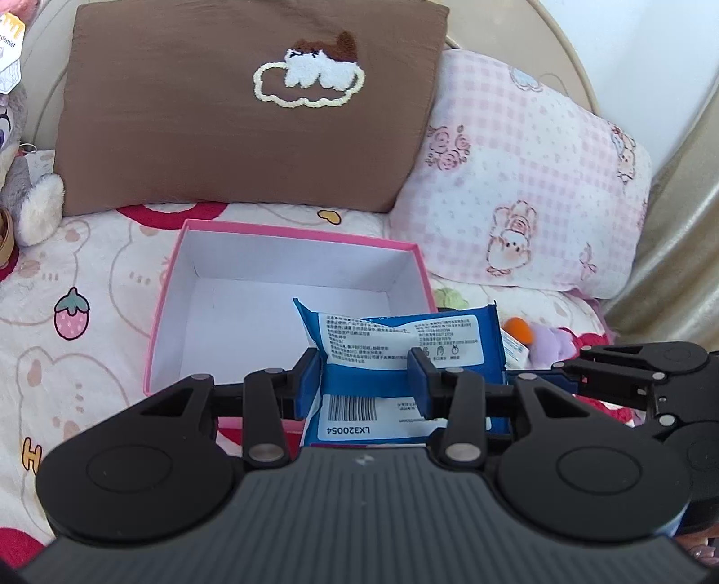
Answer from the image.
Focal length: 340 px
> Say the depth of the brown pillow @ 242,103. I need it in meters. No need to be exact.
0.39 m
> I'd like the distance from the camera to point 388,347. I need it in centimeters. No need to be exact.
15 cm
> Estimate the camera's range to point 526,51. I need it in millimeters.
441 mm
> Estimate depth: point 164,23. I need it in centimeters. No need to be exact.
28 cm
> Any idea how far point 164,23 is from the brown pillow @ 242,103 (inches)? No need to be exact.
7 in
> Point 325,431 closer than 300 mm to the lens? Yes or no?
yes
